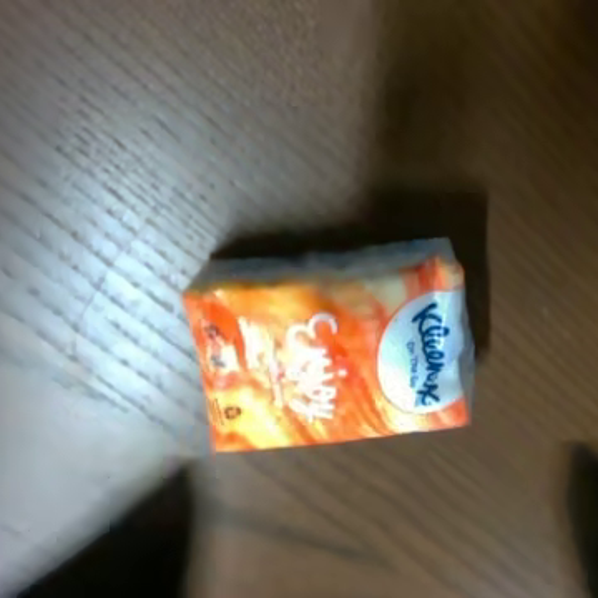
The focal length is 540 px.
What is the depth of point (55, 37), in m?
0.130
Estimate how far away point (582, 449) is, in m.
0.195
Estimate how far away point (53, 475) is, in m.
0.186
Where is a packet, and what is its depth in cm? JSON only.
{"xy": [333, 334], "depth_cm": 13.7}
